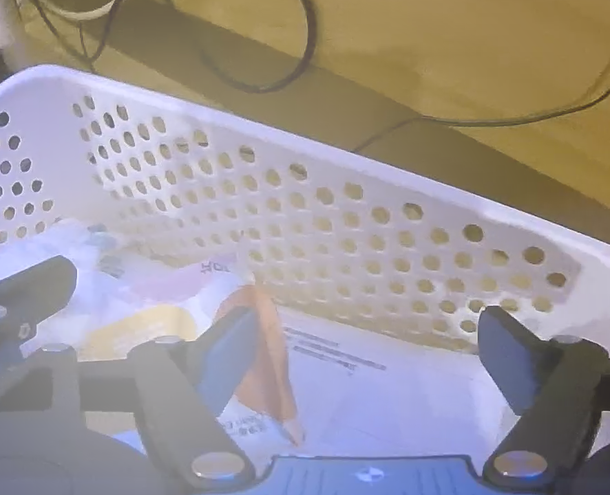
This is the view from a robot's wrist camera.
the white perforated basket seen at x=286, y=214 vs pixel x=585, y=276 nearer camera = Pixel x=585, y=276
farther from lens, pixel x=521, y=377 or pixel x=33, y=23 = Pixel x=33, y=23
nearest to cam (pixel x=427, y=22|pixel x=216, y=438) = Pixel x=216, y=438
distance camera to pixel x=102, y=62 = 493 mm
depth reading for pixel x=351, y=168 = 181 mm
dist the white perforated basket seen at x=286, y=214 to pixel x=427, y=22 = 139 mm
